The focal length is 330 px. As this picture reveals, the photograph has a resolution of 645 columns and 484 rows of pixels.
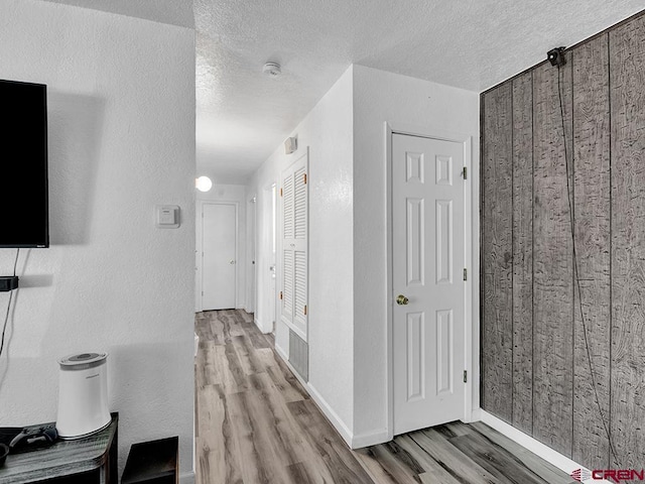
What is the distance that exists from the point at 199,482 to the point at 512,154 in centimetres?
282

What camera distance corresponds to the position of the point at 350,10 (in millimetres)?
1659

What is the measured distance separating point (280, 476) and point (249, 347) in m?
2.45

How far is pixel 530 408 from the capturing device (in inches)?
85.1

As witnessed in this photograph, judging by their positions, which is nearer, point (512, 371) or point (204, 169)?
point (512, 371)

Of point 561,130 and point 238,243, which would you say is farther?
point 238,243

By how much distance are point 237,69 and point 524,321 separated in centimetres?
254

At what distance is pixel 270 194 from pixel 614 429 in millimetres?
4283

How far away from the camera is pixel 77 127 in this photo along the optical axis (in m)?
1.63

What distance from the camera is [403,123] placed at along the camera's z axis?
7.55 ft

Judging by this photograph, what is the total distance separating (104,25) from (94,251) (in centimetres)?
112

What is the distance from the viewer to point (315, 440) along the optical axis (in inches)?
89.3

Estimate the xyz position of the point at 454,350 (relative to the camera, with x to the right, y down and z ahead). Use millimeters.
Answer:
(973, 801, 2469)

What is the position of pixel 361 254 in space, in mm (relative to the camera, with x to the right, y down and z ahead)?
(255, 83, 2191)

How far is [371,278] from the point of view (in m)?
2.22

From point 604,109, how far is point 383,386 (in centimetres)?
204

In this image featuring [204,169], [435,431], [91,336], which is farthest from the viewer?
[204,169]

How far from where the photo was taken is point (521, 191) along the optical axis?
7.31 feet

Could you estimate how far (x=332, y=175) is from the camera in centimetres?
251

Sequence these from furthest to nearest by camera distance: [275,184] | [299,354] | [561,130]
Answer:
[275,184] → [299,354] → [561,130]

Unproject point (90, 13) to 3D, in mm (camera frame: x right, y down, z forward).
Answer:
(-1143, -1124, 1643)

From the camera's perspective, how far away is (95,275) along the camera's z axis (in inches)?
64.9

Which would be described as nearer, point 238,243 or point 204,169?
point 204,169
